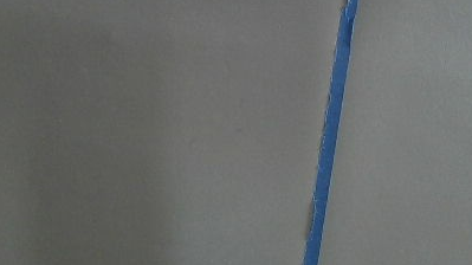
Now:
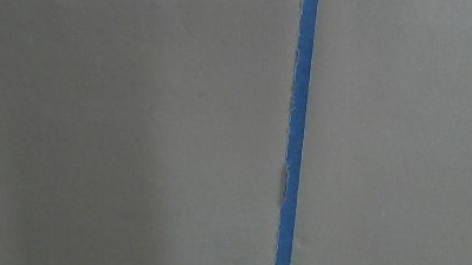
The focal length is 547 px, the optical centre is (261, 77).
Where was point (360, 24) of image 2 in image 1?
[387, 73]
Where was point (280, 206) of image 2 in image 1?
[306, 239]
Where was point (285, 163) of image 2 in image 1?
[313, 199]
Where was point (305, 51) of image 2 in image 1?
[336, 95]
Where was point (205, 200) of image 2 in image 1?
[236, 229]
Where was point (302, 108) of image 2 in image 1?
[331, 147]
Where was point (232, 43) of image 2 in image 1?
[270, 84]
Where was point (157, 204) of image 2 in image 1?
[192, 231]
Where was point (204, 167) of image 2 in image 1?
[237, 198]
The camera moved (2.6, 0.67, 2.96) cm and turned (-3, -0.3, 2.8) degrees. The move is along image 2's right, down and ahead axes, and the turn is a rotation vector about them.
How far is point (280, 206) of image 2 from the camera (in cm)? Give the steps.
In image 1: (306, 239)
Lens distortion: small
With the camera's turn undone = (306, 239) rotated by (3, 0.3, -2.8) degrees = (315, 206)
Disparity in x = 315 - 280 = 35 px
Pixels from centre = 315 - 261 = 54 px
Depth = (focal length * move right - pixels from centre * move ahead) / disparity = (547 * 2.6 - 54 * 2.96) / 35 = (1422.2 - 159.84) / 35 = 1262.36 / 35 = 36.1 cm
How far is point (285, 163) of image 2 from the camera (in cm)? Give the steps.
In image 1: (313, 199)
Lens distortion: small
With the camera's turn undone = (313, 199) rotated by (3, 0.3, -2.8) degrees = (320, 167)
Disparity in x = 320 - 285 = 35 px
Pixels from centre = 320 - 261 = 59 px
Depth = (focal length * move right - pixels from centre * move ahead) / disparity = (547 * 2.6 - 59 * 2.96) / 35 = (1422.2 - 174.64) / 35 = 1247.56 / 35 = 35.6 cm
